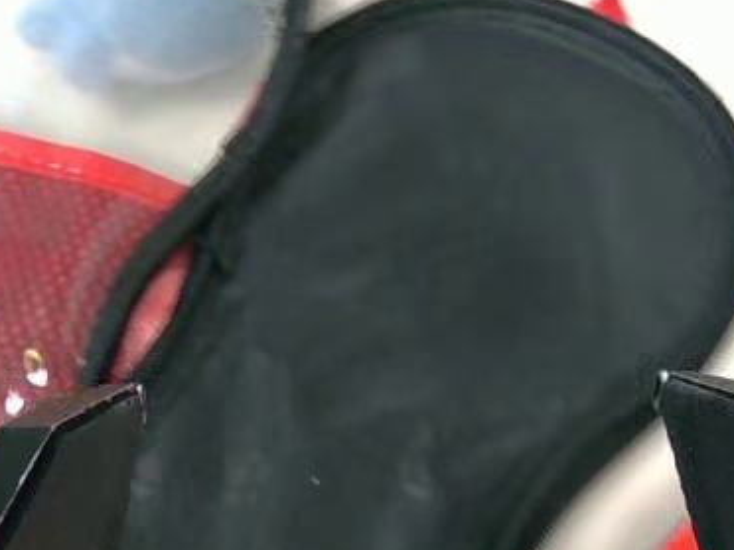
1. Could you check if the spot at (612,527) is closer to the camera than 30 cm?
Yes
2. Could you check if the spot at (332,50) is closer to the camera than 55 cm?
Yes
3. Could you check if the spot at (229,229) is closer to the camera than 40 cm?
Yes
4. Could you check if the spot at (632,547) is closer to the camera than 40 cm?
Yes
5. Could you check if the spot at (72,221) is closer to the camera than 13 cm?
No
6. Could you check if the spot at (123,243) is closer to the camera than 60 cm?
Yes
